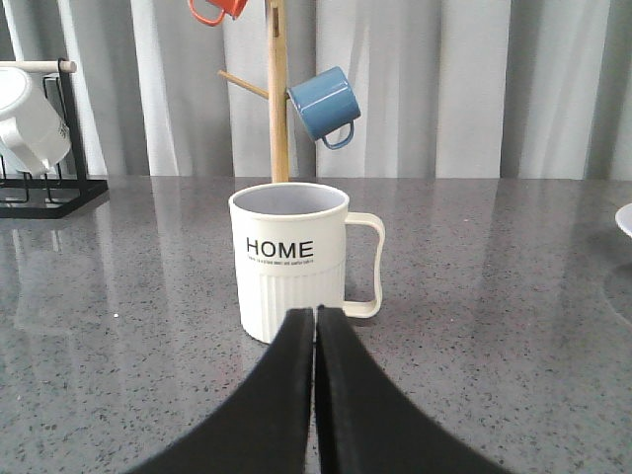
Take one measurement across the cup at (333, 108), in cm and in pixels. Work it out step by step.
Real size ≈ 6.8 cm
Endpoints: (303, 124), (355, 98)
Apparent size = √((355 - 303)² + (124 - 98)²) = 58 px
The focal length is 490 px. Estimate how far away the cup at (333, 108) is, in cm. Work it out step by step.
Depth = focal length · real size / apparent size = 490 · 6.8 / 58 = 57.4 cm
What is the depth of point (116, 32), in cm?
74.2
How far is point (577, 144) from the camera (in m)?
0.726
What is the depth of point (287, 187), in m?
0.376
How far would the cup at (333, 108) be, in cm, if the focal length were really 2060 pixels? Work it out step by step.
Depth = focal length · real size / apparent size = 2060 · 6.8 / 58 = 241.5 cm
